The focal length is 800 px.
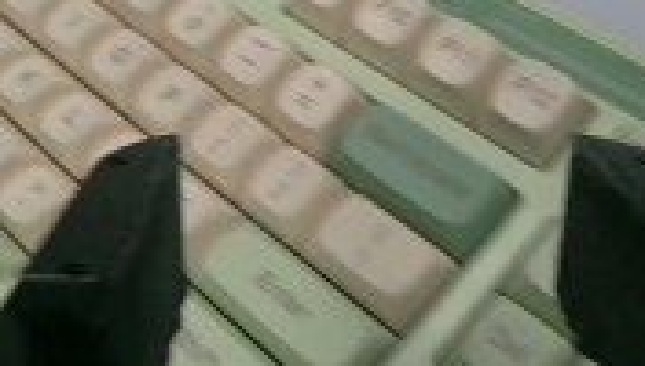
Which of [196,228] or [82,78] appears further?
[82,78]

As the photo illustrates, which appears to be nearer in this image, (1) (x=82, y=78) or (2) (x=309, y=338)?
(2) (x=309, y=338)

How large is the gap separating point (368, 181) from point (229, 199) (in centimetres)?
3.1

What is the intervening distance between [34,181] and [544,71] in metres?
0.114

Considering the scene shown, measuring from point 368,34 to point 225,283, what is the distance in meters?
0.067

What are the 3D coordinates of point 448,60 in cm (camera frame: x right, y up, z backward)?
(2.7, 2.7, -17.3)

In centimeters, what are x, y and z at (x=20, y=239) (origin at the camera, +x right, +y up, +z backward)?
(-6.6, -1.2, -17.3)

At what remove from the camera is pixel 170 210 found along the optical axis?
94 mm

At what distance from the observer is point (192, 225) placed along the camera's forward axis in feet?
0.545

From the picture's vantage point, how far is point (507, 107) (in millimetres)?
166

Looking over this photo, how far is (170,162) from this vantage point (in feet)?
0.320

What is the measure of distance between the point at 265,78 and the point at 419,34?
0.119 ft

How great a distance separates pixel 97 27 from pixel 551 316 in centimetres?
12.9

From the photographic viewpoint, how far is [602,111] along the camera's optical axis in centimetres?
17.2

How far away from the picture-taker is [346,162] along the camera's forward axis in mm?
168

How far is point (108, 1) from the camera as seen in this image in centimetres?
20.7

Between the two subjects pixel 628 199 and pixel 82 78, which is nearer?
pixel 628 199

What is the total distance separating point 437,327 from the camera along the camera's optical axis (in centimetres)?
15.4

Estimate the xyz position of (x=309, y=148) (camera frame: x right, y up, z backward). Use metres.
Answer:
(-0.003, 0.008, -0.175)

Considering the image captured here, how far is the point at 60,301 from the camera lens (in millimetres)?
72

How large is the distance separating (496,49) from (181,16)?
7.7 cm

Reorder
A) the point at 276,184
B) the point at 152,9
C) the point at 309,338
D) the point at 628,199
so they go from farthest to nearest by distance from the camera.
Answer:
1. the point at 152,9
2. the point at 276,184
3. the point at 309,338
4. the point at 628,199

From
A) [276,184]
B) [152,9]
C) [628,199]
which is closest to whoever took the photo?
[628,199]
